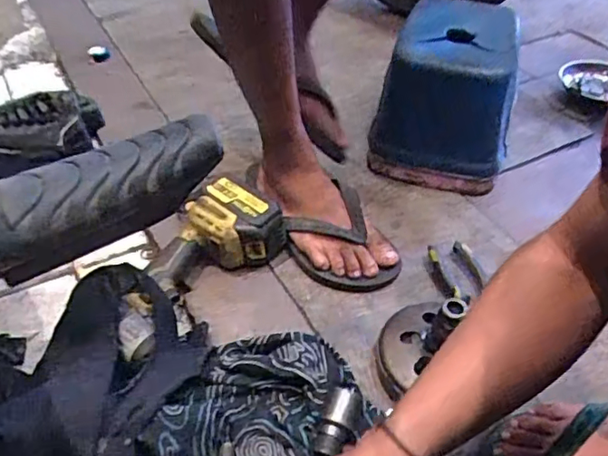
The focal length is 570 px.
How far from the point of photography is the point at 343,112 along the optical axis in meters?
0.972

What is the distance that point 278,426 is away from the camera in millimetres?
542

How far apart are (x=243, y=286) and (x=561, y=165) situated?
535 millimetres

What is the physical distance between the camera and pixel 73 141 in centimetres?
82.5

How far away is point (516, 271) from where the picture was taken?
1.344 feet

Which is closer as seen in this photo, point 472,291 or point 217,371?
point 217,371

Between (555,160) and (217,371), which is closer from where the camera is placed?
(217,371)

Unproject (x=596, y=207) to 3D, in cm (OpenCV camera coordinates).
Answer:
(20.7, -1.5, 39.7)

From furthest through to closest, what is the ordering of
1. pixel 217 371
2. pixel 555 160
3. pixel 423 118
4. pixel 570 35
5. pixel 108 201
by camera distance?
pixel 570 35, pixel 555 160, pixel 423 118, pixel 217 371, pixel 108 201

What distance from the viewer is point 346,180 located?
82.2cm

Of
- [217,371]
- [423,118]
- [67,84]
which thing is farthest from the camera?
[67,84]

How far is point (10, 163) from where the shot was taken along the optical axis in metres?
0.825

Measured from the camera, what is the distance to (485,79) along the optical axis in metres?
0.733

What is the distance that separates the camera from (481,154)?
791mm

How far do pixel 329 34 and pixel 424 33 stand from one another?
0.482 meters

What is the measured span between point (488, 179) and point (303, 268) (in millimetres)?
313

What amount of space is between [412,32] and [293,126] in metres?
0.231

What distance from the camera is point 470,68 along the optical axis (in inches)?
29.01

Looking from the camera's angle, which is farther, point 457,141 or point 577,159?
point 577,159

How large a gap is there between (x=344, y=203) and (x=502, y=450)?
0.334m

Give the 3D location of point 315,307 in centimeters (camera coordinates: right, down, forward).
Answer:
(1.4, 9.2, 66.0)

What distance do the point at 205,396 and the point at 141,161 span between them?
431mm

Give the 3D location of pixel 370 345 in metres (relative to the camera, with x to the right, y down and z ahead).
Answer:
(0.073, 0.130, 0.628)
